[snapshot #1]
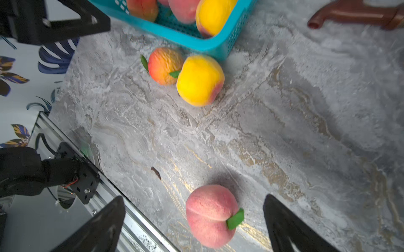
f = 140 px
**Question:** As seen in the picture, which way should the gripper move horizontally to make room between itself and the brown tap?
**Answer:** left

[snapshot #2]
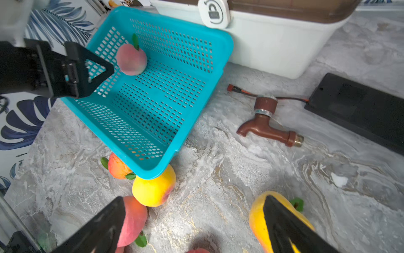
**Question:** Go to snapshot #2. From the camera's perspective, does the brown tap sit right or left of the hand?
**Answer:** right

